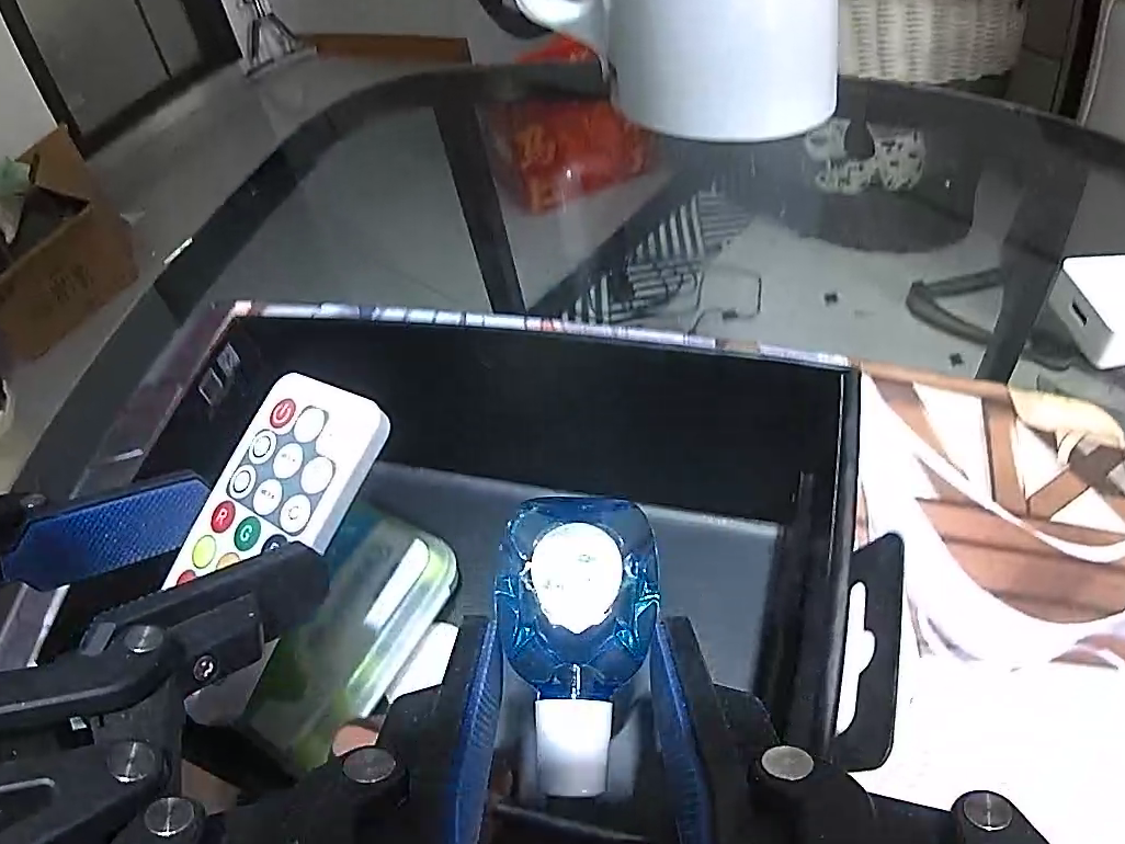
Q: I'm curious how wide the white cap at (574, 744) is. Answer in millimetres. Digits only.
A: 14
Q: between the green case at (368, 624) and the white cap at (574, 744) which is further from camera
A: green case
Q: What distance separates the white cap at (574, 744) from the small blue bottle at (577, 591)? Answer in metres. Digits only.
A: 0.030
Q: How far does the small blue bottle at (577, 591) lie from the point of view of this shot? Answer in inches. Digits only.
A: 4.6
